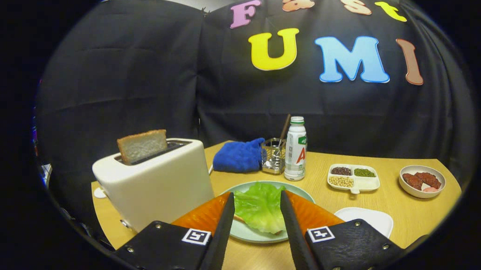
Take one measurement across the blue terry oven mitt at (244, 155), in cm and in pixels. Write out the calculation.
Real span ≈ 17.1 cm
Endpoints: (214, 155), (262, 155)
Span in pixels = 262 − 214 = 48 px
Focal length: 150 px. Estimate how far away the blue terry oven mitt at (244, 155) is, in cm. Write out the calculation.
Distance = focal length × real span ÷ span in pixels = 150 × 17.1 ÷ 48 = 53.4 cm
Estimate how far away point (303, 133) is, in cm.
39.3
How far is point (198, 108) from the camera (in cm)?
106.7
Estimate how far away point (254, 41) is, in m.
0.759
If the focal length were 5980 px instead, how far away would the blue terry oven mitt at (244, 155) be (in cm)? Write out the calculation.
Distance = focal length × real span ÷ span in pixels = 5980 × 17.1 ÷ 48 = 2130.4 cm
